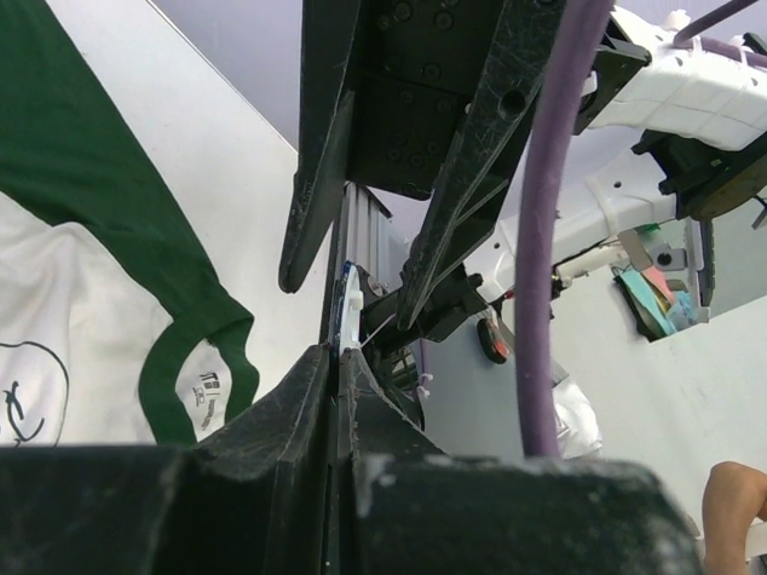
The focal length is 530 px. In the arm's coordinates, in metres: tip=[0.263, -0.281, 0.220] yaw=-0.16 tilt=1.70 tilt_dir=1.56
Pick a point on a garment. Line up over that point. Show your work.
Garment: pixel (48, 326)
Spot straight below the gripper: (3, 557)
Gap right in the picture ≈ -0.039 m (measured parallel to the ground, though from here the point appears right of the landing spot)
Gap up in the picture ≈ 0.118 m
Picture right, in the arm's axes = (cos(yaw), sin(yaw)) = (cos(-0.16), sin(-0.16)) = (0.987, -0.159)
Picture up, in the arm's axes = (-sin(yaw), cos(yaw)) = (0.159, 0.987)
Move = gap right · picture right + gap up · picture up = -0.039 · (0.987, -0.159) + 0.118 · (0.159, 0.987) = (-0.020, 0.123) m
Target = tip + move = (0.263, -0.281) + (-0.020, 0.123) = (0.243, -0.158) m
Length of the move = √((-0.020)² + 0.123²) = 0.125 m
Lined up before moving (within 0.02 m)? 0.125 ≥ 0.02, so no
